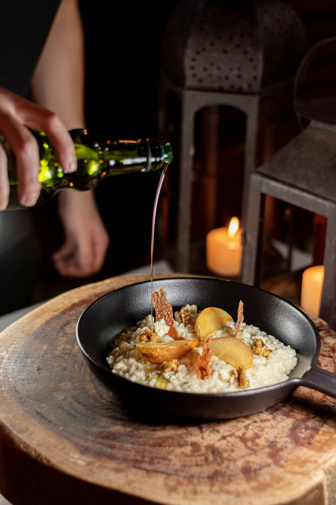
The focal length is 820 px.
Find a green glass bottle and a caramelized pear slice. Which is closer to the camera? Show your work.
Green glass bottle: pixel (89, 163), depth: about 81.5 cm
Caramelized pear slice: pixel (165, 350), depth: about 72.9 cm
Depths: 72.9 < 81.5
Answer: caramelized pear slice
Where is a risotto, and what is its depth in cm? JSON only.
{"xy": [189, 363], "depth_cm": 73.0}
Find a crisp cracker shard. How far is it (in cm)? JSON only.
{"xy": [165, 312], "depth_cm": 79.4}
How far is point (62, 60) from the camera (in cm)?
113.5
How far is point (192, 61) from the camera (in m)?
1.018
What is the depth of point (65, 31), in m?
1.134
